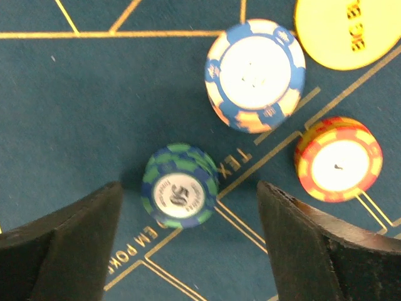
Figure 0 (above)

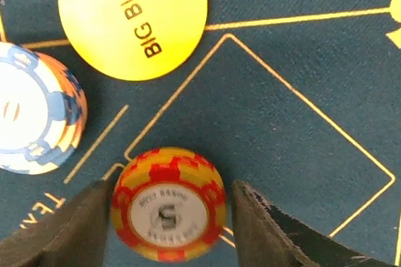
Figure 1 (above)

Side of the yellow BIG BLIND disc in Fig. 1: left.
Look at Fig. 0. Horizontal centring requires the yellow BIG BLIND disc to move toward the left.
